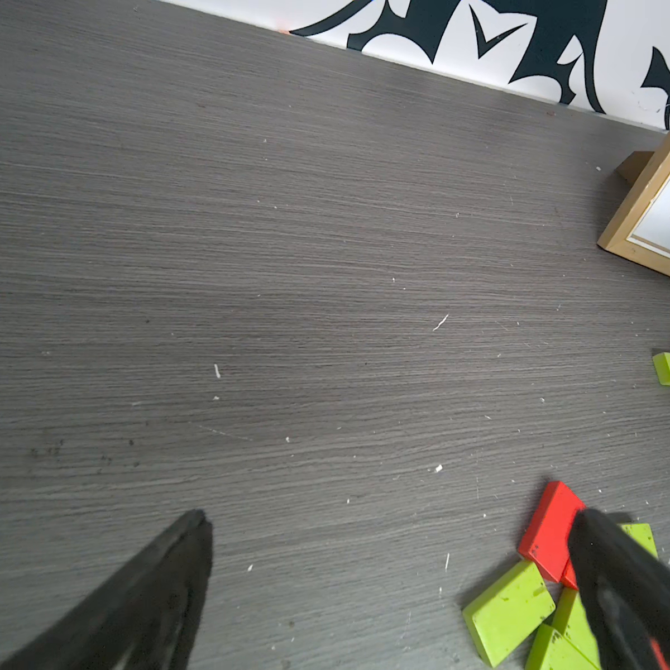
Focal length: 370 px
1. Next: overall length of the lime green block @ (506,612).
around 6.3cm
